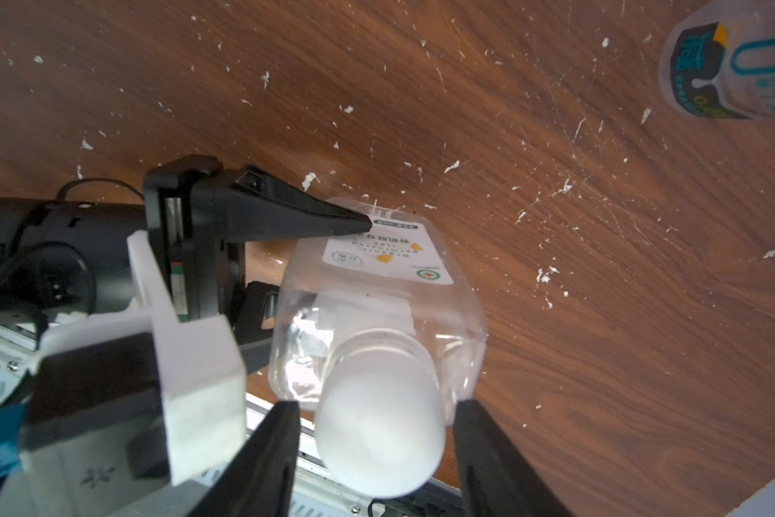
Work out how far left or right the white cap is from the claw.
Answer:
right 5 mm
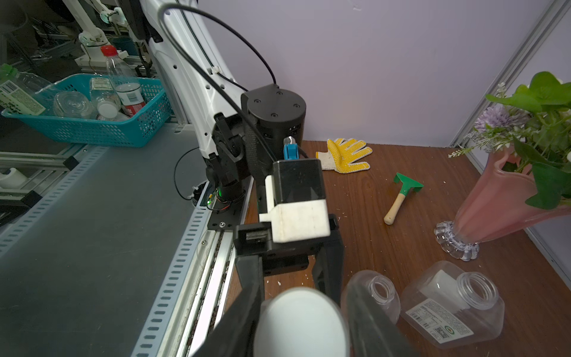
Work out how far left or right the white label @ (435, 319) is from the claw.
A: left 213 mm
B: right 213 mm
Answer:
B: right 213 mm
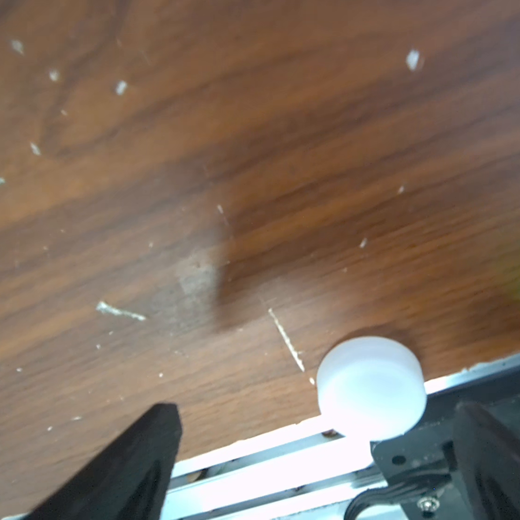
Work out how far left or right the plain white bottle cap is from the claw.
A: right 23 mm
B: left 23 mm
Answer:
A: right 23 mm
